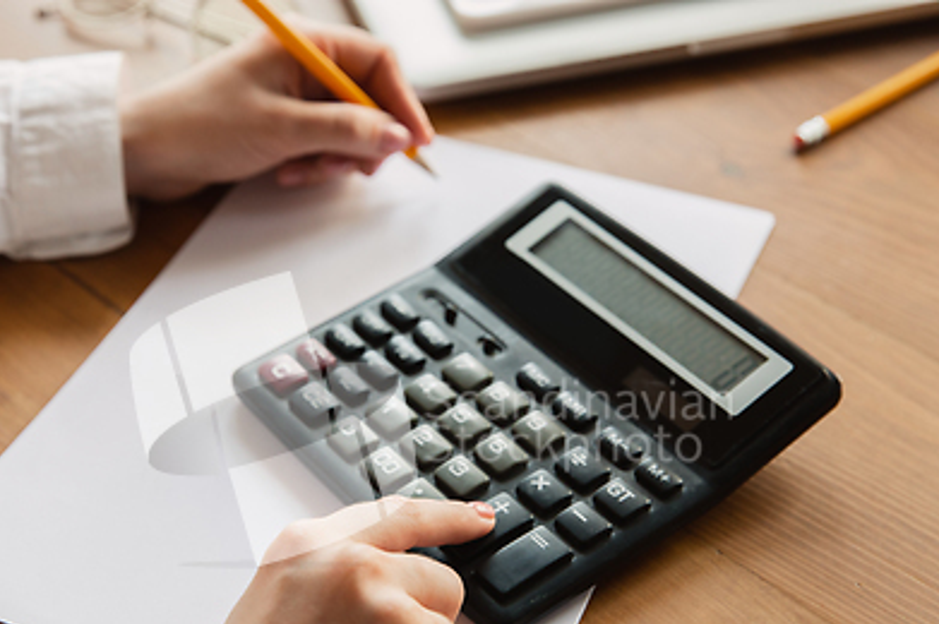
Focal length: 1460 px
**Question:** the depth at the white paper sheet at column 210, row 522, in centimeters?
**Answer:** About 52.7 centimeters

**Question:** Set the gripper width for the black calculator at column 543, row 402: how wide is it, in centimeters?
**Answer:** About 15.5 centimeters

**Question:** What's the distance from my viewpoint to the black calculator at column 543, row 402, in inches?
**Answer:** About 21.5 inches

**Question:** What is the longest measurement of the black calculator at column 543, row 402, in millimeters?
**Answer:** About 217 millimeters

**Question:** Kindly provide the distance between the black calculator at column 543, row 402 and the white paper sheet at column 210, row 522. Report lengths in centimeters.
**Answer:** About 13.1 centimeters

